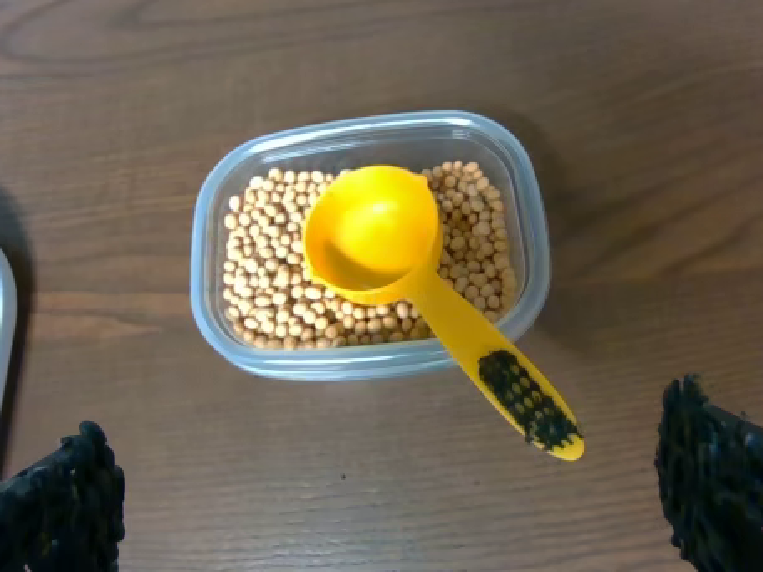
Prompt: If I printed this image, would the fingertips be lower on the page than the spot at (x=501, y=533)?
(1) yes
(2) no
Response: 2

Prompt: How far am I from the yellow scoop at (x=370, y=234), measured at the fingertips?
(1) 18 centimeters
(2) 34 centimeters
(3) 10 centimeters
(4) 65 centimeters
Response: 1

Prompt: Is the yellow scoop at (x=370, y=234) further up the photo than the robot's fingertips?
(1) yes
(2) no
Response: 1

